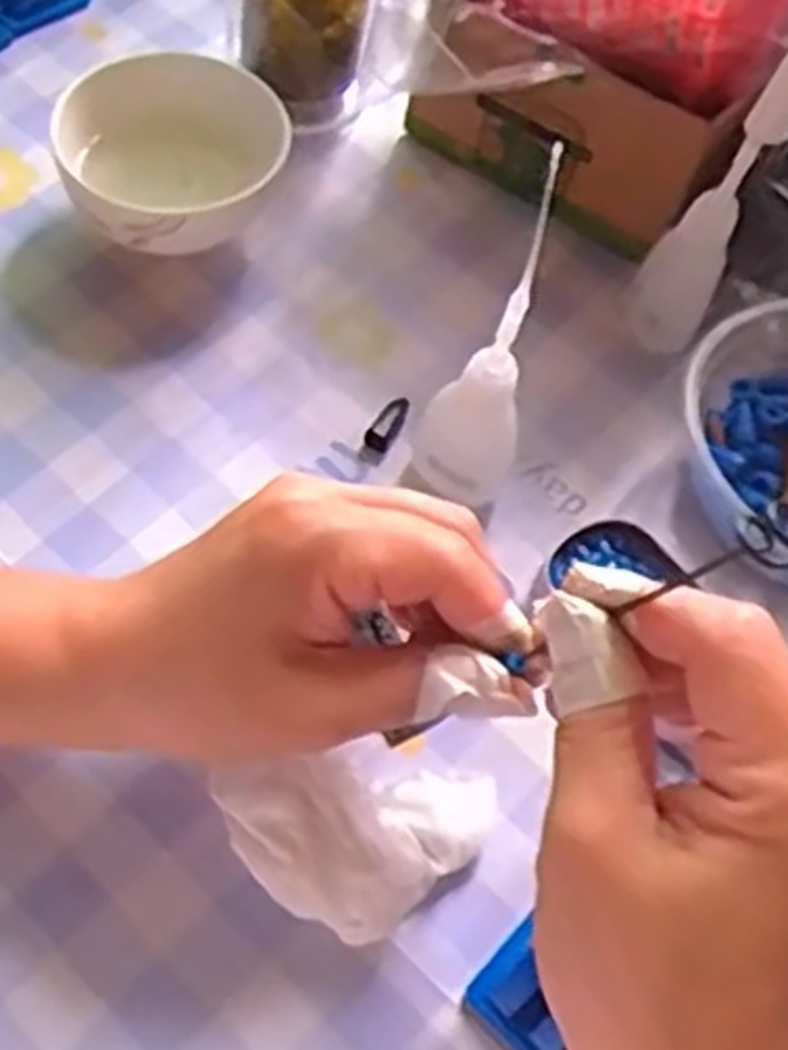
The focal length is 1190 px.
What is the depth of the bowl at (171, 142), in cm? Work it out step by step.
Edge pixels: (48, 137), (293, 137)
Physical size: about 9.5 cm
Apparent size = 293 - 48 = 245 px
Depth = focal length * physical size / apparent size = 1190 * 9.5 / 245 = 46.1 cm
